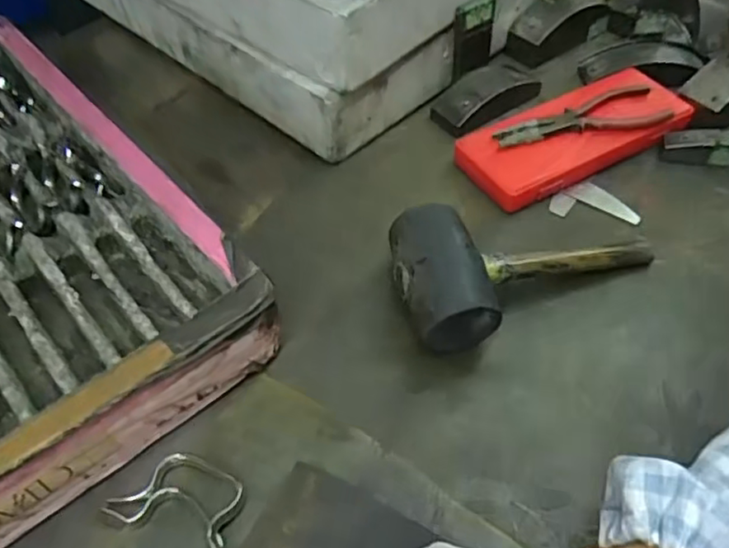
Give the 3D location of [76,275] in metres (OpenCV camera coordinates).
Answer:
(-0.252, 0.001, 0.551)

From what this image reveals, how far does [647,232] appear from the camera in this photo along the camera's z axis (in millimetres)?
611

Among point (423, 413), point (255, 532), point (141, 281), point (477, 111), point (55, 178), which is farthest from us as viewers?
point (477, 111)

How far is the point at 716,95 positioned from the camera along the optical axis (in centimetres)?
68.4

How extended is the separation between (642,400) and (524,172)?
0.249m

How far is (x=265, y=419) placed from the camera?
491mm

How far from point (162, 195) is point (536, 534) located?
0.394 m

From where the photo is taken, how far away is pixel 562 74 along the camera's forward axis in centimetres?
80.4

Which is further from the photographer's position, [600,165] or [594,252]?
[600,165]

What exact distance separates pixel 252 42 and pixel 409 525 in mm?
493

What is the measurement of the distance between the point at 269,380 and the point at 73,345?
0.162 meters

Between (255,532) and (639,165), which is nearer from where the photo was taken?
(255,532)

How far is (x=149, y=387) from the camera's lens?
42.5 cm

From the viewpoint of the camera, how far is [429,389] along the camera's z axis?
1.658 feet

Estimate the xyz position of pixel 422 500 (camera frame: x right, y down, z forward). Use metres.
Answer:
(0.042, 0.162, 0.451)

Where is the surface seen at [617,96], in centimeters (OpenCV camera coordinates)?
(27.9, -19.6, 69.6)

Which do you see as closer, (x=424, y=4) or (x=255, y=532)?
(x=255, y=532)

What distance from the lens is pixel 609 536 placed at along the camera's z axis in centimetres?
31.5

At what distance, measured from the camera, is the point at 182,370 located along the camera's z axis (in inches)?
17.29

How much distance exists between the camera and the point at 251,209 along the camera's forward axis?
0.665 metres

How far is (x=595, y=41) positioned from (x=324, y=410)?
62.9cm

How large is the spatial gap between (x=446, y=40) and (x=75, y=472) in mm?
560

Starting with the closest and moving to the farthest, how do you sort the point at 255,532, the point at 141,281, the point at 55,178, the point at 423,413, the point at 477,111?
the point at 255,532 → the point at 423,413 → the point at 141,281 → the point at 55,178 → the point at 477,111
